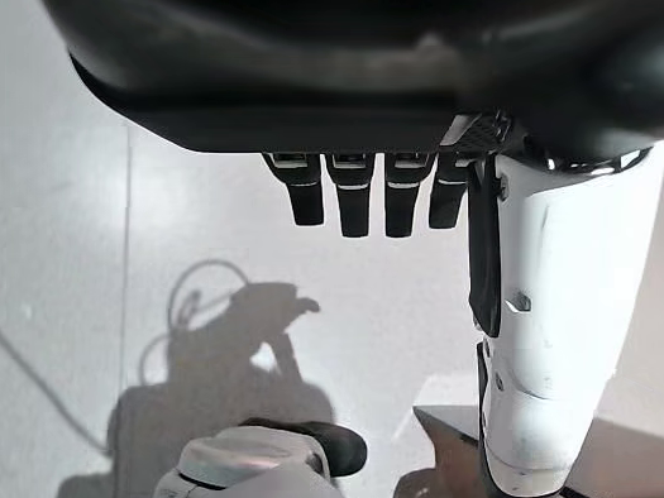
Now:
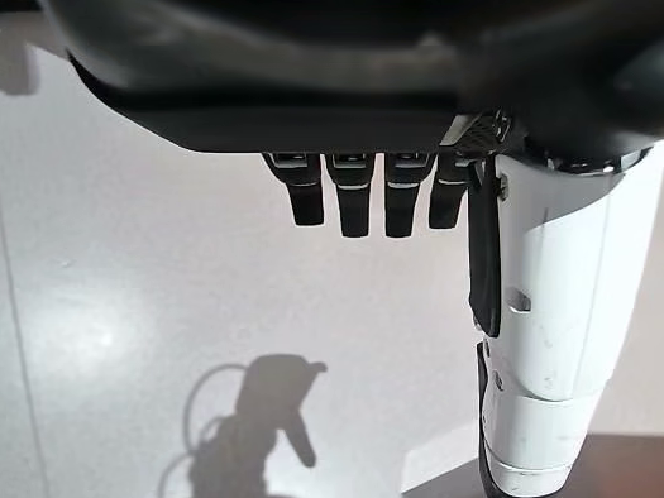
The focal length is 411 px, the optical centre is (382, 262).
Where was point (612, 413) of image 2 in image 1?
[628, 417]
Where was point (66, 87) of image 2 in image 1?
out of view
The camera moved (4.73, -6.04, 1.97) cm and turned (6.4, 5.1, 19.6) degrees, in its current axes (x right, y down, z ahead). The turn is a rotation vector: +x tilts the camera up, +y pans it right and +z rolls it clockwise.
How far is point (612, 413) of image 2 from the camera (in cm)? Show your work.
Same point in image 1: (628, 417)
Lens distortion: small
With the camera's turn undone = (628, 417) rotated by (-6.4, -5.1, -19.6) degrees = (633, 375)
Shift in y = 375 - 413 = -38 px
Pixels from centre = 375 - 262 = 113 px
Depth = (focal length · move down - pixels from centre · move ahead) / shift = (411 · (-6.04) - 113 · 1.97) / (-38) = (-2482.44 - 222.61) / (-38) = -2705.05 / (-38) = 71.2 cm
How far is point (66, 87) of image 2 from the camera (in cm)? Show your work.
Same point in image 1: out of view, so can't triangulate
Depth ≈ 74.1 cm
